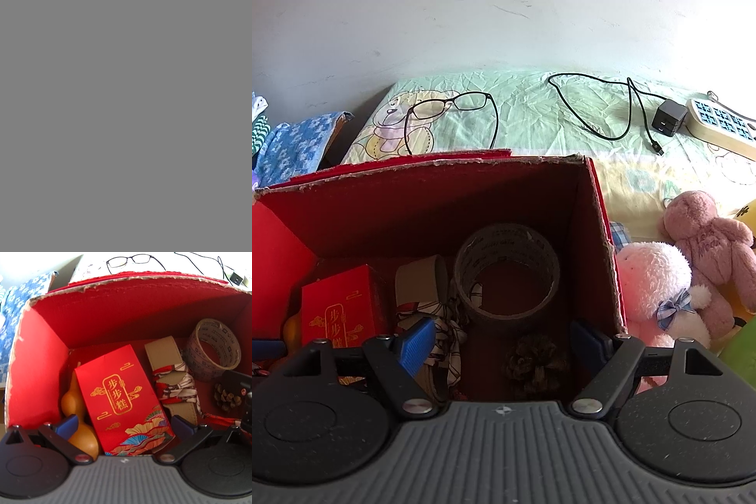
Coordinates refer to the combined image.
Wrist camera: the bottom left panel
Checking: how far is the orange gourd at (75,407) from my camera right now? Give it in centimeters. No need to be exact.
17 cm
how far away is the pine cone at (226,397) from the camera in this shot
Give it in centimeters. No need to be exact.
17 cm
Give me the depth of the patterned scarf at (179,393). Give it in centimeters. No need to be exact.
16 cm
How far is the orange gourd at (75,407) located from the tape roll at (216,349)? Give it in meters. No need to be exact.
0.25 m
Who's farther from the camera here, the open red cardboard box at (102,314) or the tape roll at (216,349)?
the tape roll
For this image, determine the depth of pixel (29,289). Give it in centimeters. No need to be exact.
34 cm
